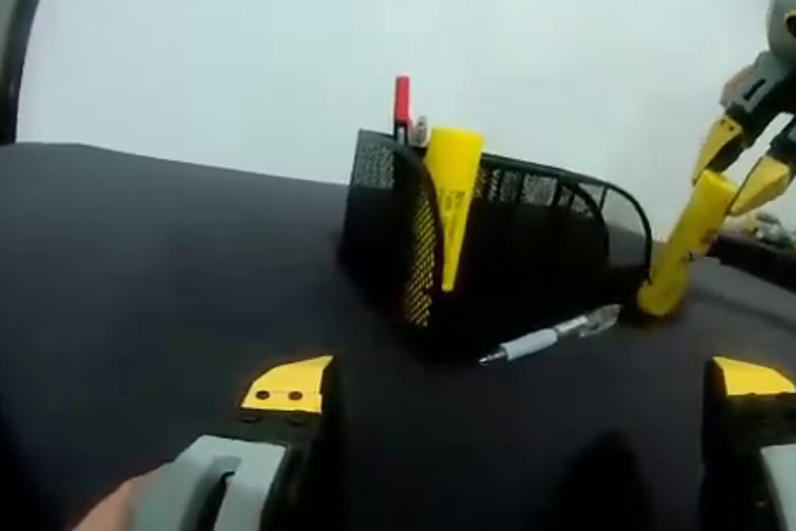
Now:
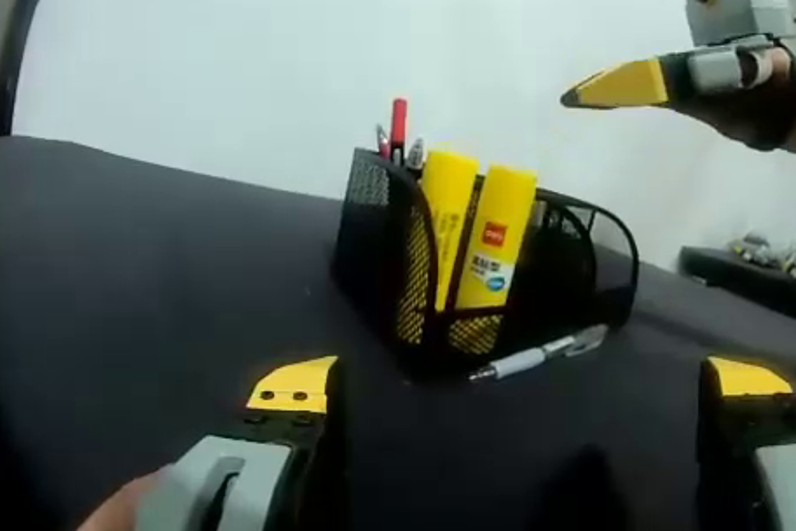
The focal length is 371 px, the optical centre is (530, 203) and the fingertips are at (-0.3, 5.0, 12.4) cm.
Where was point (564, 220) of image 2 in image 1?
[575, 198]
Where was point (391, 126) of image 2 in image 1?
[395, 104]
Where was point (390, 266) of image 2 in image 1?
[396, 249]
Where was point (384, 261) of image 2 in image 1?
[390, 244]
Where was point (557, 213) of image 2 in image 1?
[568, 191]
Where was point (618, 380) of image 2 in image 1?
[631, 361]
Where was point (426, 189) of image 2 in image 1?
[431, 167]
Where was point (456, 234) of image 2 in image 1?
[463, 213]
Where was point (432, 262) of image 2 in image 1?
[438, 242]
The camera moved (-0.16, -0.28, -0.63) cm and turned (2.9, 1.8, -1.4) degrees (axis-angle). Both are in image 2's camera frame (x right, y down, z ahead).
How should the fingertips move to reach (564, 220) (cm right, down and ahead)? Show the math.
Same point in image 1: (575, 198)
Lens distortion: small
Without the rotation = (575, 198) rotated by (-2.9, -1.8, 1.4) degrees = (563, 218)
Disparity in y = 218 - 220 = -2 px, too small to triangulate
Depth by eye ≈ 32.3 cm
Right of the camera = (x - centre x) × depth / focal length = (564 - 530) × 32.3 / 371 = 3.0 cm
Down from the camera = (y - centre y) × depth / focal length = (220 - 203) × 32.3 / 371 = 1.5 cm
Offset = (right, down, depth) - fingertips = (3.0, 1.5, 32.3) - (-0.3, 5.0, 12.4) = (3.3, -3.5, 19.9) cm
Would the fingertips close on that exact spot? no
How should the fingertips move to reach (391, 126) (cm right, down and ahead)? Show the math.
Same point in image 1: (395, 104)
Lens distortion: small
Without the rotation = (395, 104) rotated by (-2.9, -1.8, 1.4) degrees = (386, 119)
Disparity in y = 119 - 126 = -7 px, too small to triangulate
Depth by eye ≈ 19.9 cm
Right of the camera ≈ -8.0 cm
Down from the camera ≈ -4.4 cm
Offset = (right, down, depth) - fingertips = (-8.0, -4.4, 19.9) - (-0.3, 5.0, 12.4) = (-7.7, -9.4, 7.5) cm
Would the fingertips close on that exact spot? no
